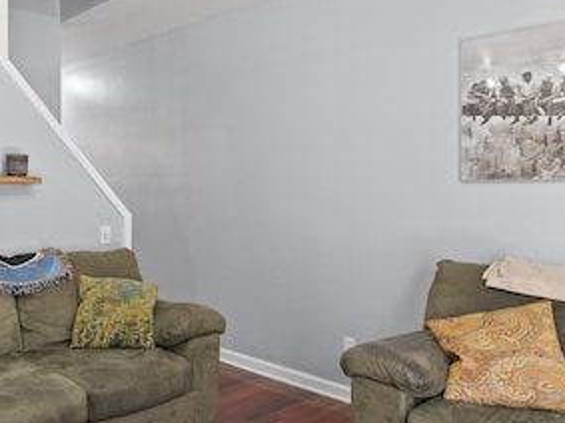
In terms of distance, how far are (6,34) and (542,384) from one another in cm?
339

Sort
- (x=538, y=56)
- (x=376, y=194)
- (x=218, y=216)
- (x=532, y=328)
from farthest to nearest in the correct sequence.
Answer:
1. (x=218, y=216)
2. (x=376, y=194)
3. (x=538, y=56)
4. (x=532, y=328)

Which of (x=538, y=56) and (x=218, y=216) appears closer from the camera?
(x=538, y=56)

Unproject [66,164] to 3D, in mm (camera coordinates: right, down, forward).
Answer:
(-1415, -308, 3624)

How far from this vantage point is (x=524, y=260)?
3152 millimetres

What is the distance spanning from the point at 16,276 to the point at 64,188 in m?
0.85

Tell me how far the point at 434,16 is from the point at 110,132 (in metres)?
3.17

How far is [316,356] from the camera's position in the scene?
3.98 meters

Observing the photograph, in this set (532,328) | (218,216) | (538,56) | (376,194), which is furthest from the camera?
(218,216)

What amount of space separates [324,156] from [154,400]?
6.37 feet

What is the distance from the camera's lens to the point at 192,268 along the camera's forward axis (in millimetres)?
4796

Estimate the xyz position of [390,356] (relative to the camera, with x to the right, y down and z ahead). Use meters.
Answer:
(0.41, 0.58, 2.54)

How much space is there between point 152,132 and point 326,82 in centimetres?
181

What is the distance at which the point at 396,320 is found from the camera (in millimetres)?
3635

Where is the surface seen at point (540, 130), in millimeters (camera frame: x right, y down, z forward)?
(1199, -399, 3159)

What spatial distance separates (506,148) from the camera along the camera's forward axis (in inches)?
128

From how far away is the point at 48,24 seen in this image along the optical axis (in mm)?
3956

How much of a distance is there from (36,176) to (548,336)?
109 inches

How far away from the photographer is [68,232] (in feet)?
12.0

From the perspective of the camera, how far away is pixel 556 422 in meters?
2.39

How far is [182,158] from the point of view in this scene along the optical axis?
479 centimetres
